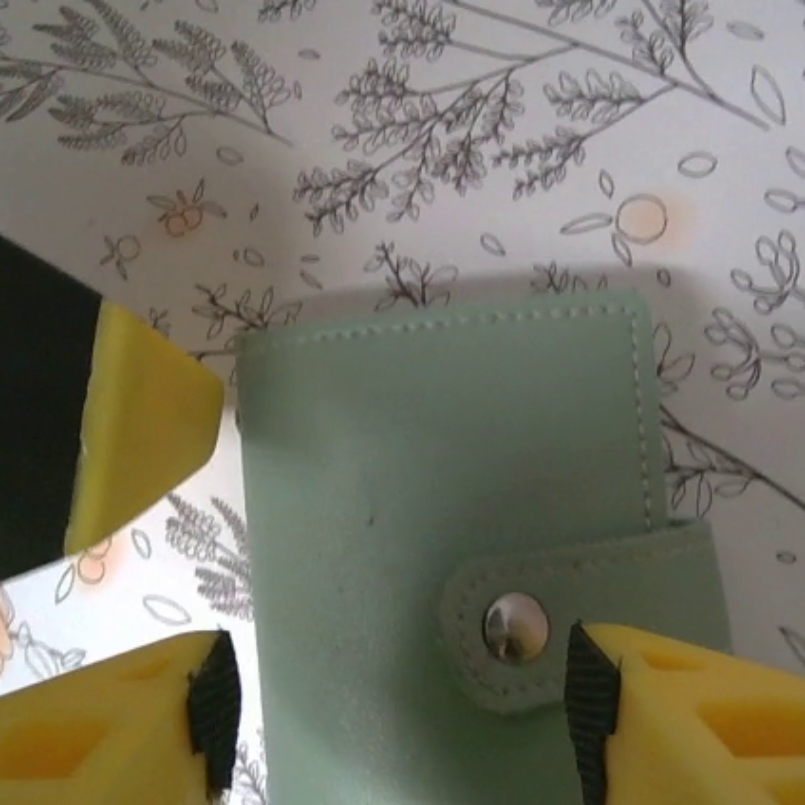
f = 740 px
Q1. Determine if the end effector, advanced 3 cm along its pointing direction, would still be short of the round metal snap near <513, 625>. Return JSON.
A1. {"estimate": false}

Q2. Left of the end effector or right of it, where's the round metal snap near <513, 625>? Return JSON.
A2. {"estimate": "right"}

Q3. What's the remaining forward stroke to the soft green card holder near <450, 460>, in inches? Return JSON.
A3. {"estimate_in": 1.3}

